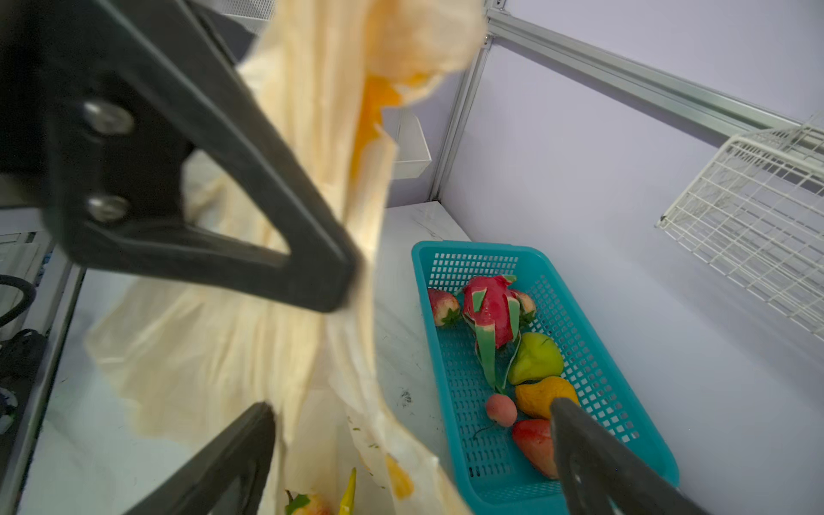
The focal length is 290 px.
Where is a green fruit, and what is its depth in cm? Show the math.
Pixel: (539, 360)
Opposite edges: (514, 360), (560, 351)
Apparent size = sqrt((560 - 514)^2 + (360 - 351)^2) = 47 px
Actual size: about 6.8 cm
Depth = focal length * actual size / apparent size = 290 * 6.8 / 47 = 42.0 cm
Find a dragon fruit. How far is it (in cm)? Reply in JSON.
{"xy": [490, 301], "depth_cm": 46.0}
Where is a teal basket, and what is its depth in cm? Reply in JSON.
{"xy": [499, 483], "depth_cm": 36.3}
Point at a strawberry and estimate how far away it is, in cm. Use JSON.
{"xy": [444, 304], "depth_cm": 47.8}
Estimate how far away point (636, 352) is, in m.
0.45
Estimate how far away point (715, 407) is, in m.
0.38
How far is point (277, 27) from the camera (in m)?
0.06
